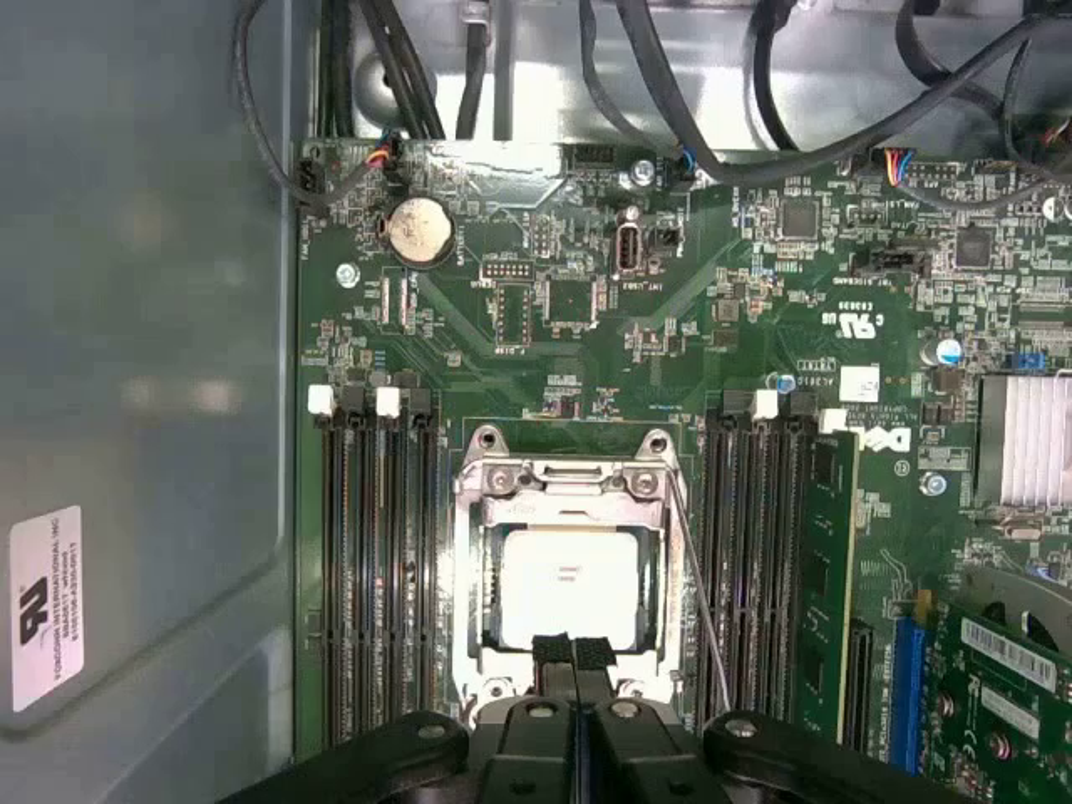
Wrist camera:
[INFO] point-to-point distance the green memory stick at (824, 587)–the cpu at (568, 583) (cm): 8.0
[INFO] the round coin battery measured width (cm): 2.1
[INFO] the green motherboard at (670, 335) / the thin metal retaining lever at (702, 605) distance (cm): 9.1
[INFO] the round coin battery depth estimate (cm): 21.2
